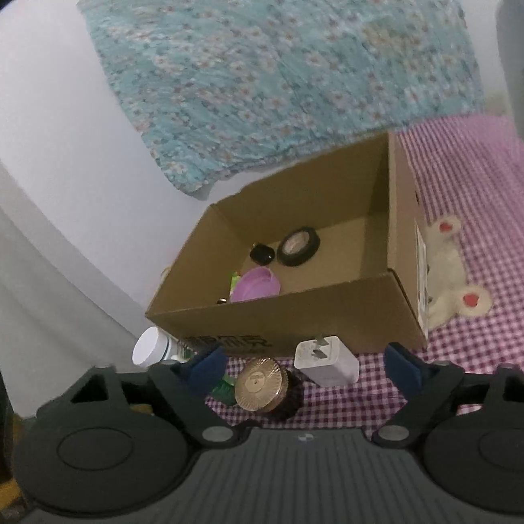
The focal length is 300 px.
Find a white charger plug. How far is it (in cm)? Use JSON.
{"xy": [326, 362], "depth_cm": 24.1}
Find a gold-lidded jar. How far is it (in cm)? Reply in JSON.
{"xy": [262, 382], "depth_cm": 26.6}
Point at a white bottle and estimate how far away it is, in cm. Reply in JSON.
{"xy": [149, 350], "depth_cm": 28.7}
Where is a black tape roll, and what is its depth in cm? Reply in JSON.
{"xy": [298, 246], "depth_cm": 43.7}
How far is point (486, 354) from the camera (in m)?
0.212
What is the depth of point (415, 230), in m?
0.268
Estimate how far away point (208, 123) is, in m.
0.953
